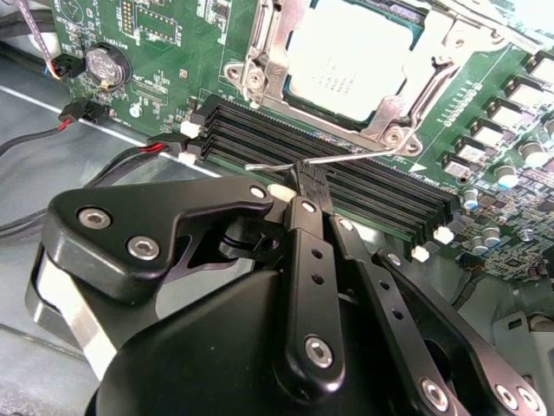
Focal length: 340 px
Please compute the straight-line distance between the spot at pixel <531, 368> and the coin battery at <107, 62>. 255 mm
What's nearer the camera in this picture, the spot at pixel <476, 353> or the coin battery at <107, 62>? The spot at pixel <476, 353>
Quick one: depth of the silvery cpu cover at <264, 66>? 152 mm
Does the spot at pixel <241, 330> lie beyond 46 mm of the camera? Yes
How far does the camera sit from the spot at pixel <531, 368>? 160 mm
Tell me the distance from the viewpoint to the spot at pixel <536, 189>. 164 mm
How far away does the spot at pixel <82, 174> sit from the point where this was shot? 189 mm
